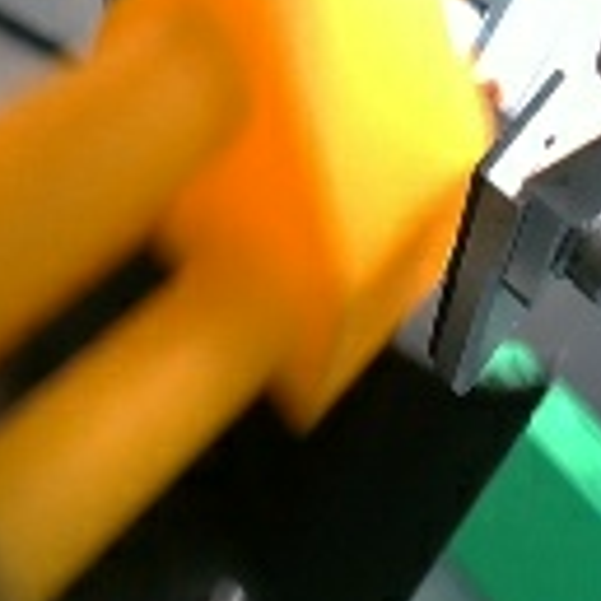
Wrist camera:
**how far away is the block located at (230, 146) from point (253, 53)
Use metres. Leave out the unit.**
0.011

**Is point (16, 16) nearer the camera than point (333, 16), or is it the reverse?**
point (333, 16)

**Depth estimate for the block located at (230, 146), please. Use metres. Leave out the unit.**
0.110

**What distance is point (235, 291) from the camera at, in metres? Leave out the unit.**
0.114

